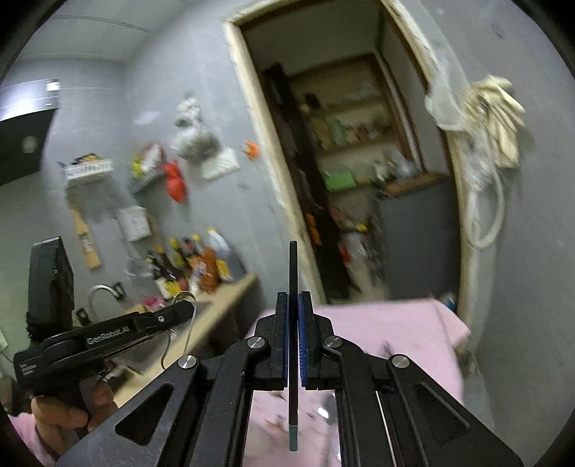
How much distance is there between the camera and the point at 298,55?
1.493 m

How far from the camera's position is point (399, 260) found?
1112 mm

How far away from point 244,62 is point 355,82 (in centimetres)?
142.3

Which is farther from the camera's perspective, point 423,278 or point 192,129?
point 423,278

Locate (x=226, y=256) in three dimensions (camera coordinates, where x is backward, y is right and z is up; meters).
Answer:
(-0.893, -0.256, -0.058)

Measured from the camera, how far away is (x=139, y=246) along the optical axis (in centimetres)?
94.2

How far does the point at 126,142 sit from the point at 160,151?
0.293 meters

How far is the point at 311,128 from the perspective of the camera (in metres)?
1.837

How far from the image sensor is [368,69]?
4.808 ft

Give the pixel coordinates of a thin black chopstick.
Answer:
(293, 323)

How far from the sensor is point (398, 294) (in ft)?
3.872

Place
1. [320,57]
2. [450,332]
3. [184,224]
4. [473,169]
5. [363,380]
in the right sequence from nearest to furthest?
[363,380] < [450,332] < [473,169] < [184,224] < [320,57]

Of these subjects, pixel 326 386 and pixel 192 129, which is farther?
pixel 192 129

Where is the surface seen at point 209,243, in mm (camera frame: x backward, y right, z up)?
(-916, -342, -3)

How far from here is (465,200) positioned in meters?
0.622

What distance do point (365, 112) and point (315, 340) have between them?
7.034ft

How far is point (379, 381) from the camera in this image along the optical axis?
0.200 ft

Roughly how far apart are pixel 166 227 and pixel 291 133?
3.568ft
